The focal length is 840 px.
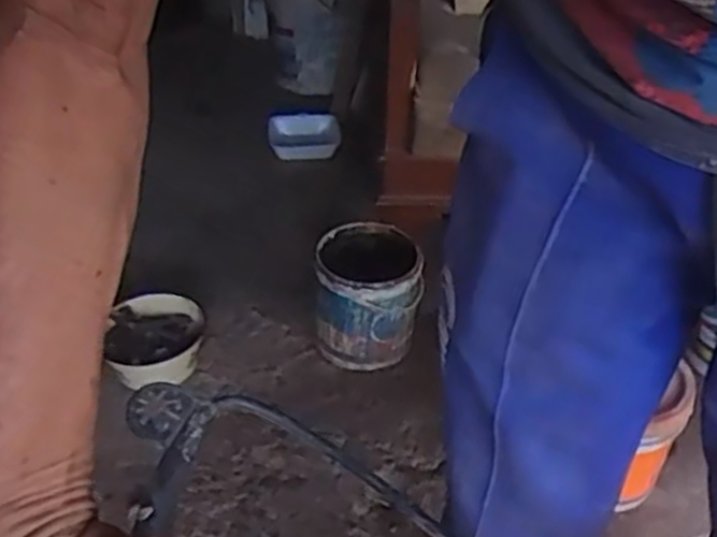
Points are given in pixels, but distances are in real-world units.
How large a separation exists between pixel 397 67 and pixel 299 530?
73.2 centimetres

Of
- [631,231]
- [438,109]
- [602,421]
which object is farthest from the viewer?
[438,109]

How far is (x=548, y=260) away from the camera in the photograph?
1.654 ft

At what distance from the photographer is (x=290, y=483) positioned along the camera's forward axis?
1.251 m

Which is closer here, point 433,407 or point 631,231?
point 631,231

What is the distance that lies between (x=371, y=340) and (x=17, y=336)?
1073mm

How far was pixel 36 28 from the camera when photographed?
1.125 ft

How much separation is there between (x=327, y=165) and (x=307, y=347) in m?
0.661

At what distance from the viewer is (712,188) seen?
1.365 feet

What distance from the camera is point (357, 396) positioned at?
138.7 centimetres

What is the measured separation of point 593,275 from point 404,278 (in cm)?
87.2

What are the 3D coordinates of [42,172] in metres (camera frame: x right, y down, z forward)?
(-0.129, -0.039, 0.343)

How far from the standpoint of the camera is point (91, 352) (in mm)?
363

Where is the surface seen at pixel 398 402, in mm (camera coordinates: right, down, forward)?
(66, 221, 1385)

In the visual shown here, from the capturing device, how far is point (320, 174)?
2.008 m

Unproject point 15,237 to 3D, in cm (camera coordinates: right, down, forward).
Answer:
(-13.7, -1.2, 33.7)

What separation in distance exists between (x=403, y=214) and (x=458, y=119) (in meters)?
1.037

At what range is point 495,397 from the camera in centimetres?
55.7

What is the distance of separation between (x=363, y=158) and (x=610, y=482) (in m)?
1.527

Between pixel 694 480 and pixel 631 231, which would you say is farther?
pixel 694 480

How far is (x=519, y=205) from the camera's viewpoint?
0.507 meters

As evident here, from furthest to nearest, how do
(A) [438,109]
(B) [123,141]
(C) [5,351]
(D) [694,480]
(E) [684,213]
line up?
(A) [438,109], (D) [694,480], (E) [684,213], (B) [123,141], (C) [5,351]
